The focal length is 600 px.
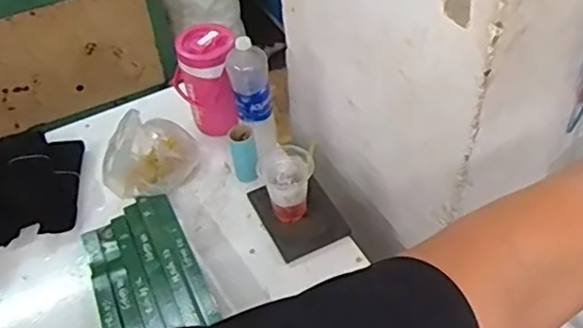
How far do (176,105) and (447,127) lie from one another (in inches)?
34.68

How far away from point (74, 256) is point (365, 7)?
2.579ft

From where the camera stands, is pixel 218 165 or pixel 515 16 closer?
pixel 515 16

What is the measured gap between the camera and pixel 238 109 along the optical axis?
135.6 cm

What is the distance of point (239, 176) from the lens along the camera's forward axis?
1427 mm

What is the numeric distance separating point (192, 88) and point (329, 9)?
1.280 feet

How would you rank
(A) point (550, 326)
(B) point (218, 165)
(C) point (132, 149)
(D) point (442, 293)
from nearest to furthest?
(D) point (442, 293) < (A) point (550, 326) < (C) point (132, 149) < (B) point (218, 165)

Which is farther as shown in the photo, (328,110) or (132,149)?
(328,110)

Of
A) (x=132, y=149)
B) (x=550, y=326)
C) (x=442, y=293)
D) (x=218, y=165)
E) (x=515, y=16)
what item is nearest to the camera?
(x=442, y=293)

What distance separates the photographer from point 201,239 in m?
1.359

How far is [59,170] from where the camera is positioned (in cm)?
144.0

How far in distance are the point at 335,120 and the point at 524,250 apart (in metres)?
1.141

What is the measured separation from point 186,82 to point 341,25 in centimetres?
41.3

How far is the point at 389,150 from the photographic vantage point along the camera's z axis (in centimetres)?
128.2

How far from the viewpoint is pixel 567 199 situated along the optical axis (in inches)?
13.48

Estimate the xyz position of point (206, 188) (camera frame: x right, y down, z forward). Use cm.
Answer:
(-20.3, 5.7, 144.1)

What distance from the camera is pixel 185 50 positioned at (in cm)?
140.0

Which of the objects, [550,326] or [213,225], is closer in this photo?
[550,326]

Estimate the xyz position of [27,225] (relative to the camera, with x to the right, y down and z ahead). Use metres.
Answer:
(-0.593, 0.137, 1.364)

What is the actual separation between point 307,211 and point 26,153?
682mm

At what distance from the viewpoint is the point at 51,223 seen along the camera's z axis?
54.46 inches

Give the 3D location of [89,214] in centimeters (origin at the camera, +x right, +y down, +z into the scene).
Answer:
(-46.1, 11.6, 138.5)

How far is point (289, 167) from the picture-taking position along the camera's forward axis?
1292mm
